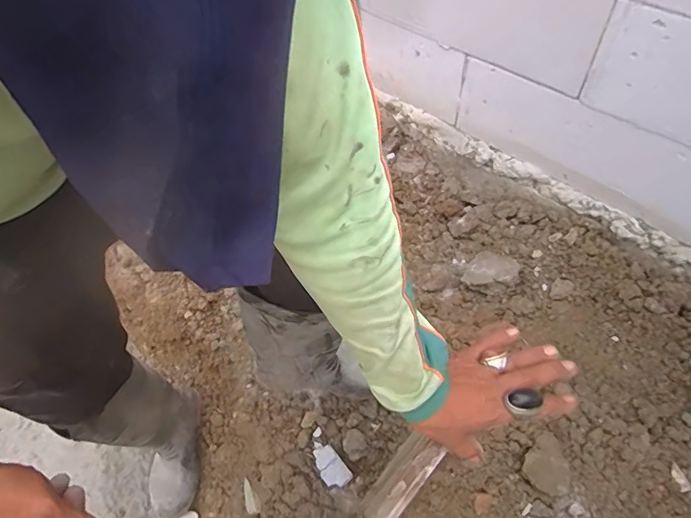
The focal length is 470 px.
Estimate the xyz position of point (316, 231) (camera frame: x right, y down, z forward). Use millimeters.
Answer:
(-21, -19, 333)

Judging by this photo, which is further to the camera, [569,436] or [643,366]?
[643,366]

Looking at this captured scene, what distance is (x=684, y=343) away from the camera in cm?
94.6

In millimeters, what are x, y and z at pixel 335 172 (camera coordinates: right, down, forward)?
(-7, -56, 305)

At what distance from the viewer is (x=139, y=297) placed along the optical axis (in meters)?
1.133

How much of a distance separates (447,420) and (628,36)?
2.385ft

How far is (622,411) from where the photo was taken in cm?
92.1

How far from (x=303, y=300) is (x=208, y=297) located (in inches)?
22.88

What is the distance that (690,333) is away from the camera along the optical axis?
94.0 centimetres

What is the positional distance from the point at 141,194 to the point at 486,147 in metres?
1.071

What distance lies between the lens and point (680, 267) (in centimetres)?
97.1

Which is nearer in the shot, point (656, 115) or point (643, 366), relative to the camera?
point (656, 115)

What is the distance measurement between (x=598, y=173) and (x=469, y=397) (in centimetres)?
73.5

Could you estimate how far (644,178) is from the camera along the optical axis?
3.061ft

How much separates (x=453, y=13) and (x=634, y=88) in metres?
0.390

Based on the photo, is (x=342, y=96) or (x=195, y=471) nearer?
(x=342, y=96)

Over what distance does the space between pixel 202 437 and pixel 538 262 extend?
33.61 inches

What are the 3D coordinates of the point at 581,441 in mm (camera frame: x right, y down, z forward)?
(433, 335, 867)

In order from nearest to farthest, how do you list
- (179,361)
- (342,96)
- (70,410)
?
(342,96) < (70,410) < (179,361)

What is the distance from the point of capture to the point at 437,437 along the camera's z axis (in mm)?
464

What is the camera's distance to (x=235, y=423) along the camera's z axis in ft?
3.295

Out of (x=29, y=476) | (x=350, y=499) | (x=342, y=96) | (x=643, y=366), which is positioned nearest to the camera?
(x=342, y=96)

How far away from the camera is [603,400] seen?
0.922 m
